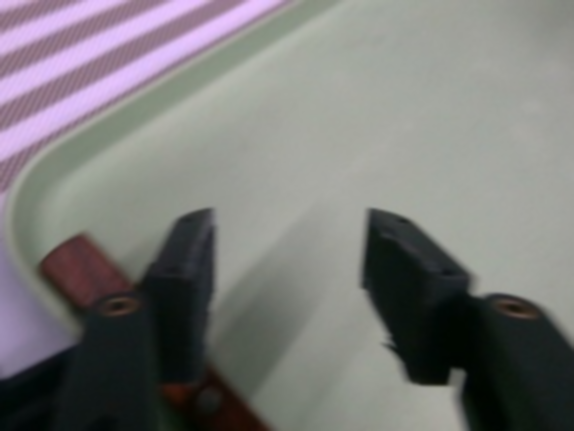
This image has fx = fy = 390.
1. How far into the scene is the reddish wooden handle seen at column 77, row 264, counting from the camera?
4.3 inches
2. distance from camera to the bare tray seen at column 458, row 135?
7.6 inches
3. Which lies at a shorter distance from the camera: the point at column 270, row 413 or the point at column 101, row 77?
the point at column 270, row 413
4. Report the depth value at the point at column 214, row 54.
6.5 inches
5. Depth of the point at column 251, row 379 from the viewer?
4.6 inches
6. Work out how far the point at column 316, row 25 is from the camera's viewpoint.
8.0 inches
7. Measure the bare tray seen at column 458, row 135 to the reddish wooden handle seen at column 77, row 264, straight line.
6.8 inches
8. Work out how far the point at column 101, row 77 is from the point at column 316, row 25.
4.4 inches
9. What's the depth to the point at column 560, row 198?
7.5 inches
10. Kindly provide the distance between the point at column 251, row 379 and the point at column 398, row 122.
5.2 inches
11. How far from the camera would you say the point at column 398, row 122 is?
7.3 inches
